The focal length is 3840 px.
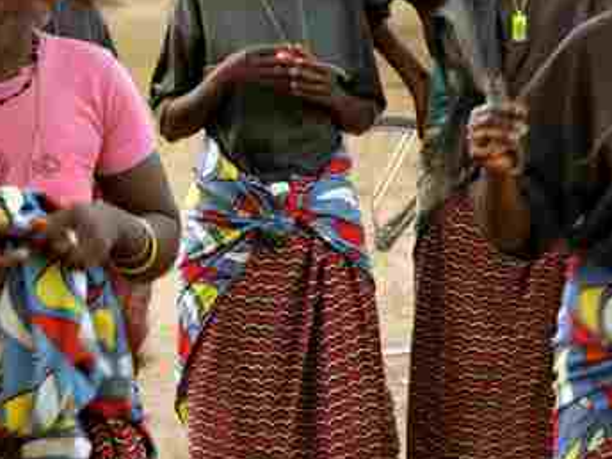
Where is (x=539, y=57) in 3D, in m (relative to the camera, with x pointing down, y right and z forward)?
(-0.39, 0.53, 8.64)

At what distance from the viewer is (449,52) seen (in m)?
8.46

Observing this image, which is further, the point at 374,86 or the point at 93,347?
the point at 374,86

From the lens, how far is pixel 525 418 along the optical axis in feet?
29.3

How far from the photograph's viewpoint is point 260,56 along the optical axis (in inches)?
332

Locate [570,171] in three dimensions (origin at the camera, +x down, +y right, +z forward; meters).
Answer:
(-0.09, 0.42, 6.11)

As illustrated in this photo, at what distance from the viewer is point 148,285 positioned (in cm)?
652

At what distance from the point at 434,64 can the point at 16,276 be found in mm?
3533

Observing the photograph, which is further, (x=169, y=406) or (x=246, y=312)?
(x=169, y=406)

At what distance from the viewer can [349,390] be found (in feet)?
29.1

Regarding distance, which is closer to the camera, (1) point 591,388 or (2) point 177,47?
(1) point 591,388

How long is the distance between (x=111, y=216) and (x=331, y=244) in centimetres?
318

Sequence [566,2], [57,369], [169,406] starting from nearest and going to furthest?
[57,369]
[566,2]
[169,406]

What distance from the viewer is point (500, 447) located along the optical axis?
352 inches

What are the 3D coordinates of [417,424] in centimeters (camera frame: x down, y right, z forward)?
(46, 26, 913)

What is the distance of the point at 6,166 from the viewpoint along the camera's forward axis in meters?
5.71

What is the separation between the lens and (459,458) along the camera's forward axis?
896 cm

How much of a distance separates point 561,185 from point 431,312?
9.41 feet

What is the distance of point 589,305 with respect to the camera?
19.9 ft

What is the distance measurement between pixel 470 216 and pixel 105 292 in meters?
3.16

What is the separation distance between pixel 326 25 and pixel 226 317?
2.32 ft

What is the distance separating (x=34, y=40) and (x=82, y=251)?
1.85ft

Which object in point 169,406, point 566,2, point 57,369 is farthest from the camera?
point 169,406
